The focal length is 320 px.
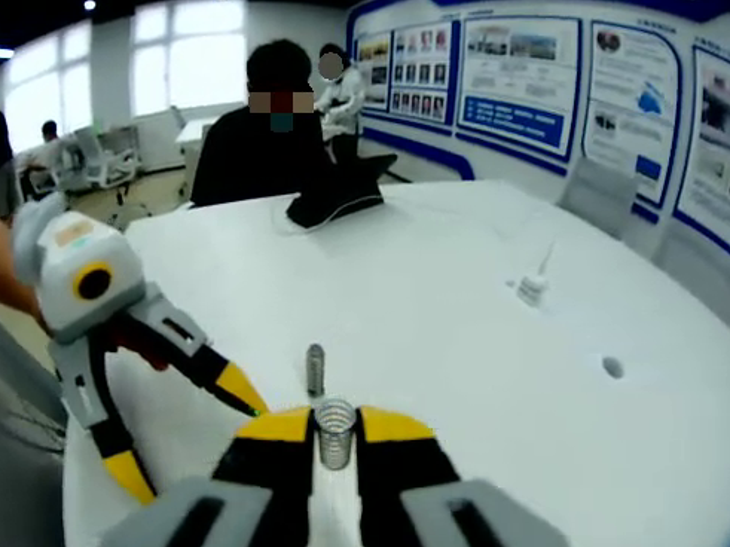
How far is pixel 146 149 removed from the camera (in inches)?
137.30

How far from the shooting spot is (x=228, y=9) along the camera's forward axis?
290.0 cm

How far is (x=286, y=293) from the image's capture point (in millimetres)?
392

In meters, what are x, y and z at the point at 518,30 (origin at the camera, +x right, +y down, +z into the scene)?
(1.232, -1.814, 1.635)

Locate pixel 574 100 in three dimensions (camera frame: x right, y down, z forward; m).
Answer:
(1.440, -1.120, 1.508)

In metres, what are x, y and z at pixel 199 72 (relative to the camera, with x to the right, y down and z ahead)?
(-2.252, -2.824, 3.261)

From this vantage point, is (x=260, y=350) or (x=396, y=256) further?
(x=396, y=256)

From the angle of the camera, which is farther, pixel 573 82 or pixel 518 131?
pixel 518 131

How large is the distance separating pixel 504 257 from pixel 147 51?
489.7 cm

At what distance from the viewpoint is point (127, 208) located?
2.62m

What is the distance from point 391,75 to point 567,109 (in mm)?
2302

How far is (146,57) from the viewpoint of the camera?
273.3 centimetres

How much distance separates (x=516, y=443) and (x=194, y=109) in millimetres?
4844

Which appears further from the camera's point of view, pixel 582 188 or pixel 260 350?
pixel 582 188

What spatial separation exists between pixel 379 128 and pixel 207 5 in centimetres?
314.8

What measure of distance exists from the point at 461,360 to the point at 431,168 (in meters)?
3.07

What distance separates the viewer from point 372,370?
0.30 metres

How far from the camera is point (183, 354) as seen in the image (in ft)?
0.57

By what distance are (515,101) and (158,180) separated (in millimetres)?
4311

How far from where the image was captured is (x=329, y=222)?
1.930 feet

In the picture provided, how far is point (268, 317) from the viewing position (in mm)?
349

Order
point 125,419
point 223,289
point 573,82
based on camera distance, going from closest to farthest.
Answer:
point 125,419, point 223,289, point 573,82

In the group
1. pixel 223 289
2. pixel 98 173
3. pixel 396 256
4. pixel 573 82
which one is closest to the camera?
pixel 223 289
